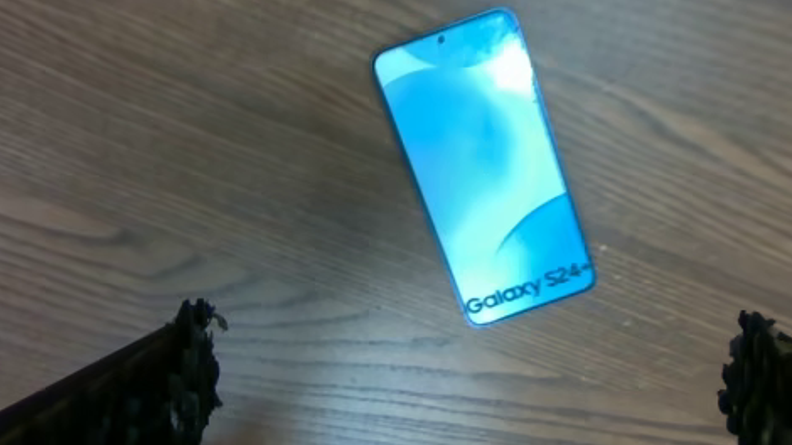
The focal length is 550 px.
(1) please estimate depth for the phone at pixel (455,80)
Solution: 27.4 centimetres.
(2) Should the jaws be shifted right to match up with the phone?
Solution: No.
